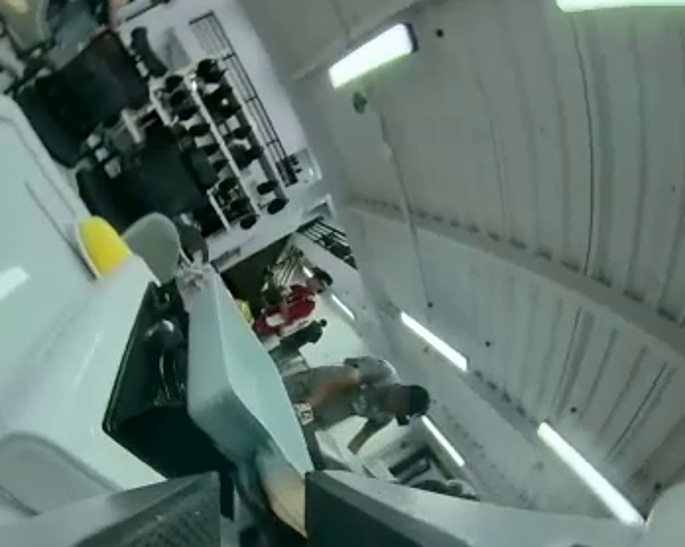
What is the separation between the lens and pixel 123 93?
4.367 ft

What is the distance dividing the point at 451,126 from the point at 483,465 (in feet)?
15.018

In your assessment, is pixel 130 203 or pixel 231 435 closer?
pixel 231 435

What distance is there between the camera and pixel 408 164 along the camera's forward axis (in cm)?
300.3

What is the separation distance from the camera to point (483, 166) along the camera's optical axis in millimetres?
2288

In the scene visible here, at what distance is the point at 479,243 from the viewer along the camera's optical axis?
2595 millimetres

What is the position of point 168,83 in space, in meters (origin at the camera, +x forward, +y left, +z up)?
(2.513, 1.594, 2.023)

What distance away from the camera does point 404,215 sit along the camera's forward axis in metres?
3.349

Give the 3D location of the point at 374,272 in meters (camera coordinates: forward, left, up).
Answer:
(4.723, -0.498, 0.020)

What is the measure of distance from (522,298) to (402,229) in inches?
60.32

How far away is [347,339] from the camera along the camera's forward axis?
4.559 m

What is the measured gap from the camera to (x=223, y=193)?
3.166m

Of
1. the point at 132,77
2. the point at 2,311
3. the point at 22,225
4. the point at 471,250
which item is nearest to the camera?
the point at 2,311

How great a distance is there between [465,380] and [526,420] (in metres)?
0.905

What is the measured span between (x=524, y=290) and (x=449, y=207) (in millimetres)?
966

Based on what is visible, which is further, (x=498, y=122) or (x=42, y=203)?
(x=498, y=122)

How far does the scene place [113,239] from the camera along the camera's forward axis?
0.273 m

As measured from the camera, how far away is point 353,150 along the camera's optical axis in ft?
12.264

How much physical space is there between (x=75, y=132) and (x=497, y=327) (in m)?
3.774

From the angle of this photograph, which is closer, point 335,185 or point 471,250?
point 471,250

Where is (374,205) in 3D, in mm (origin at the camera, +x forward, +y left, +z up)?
(3980, -426, 871)

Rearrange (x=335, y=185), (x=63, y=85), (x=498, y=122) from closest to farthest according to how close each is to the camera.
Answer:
(x=63, y=85) < (x=498, y=122) < (x=335, y=185)

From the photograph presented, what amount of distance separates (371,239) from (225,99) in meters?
2.627
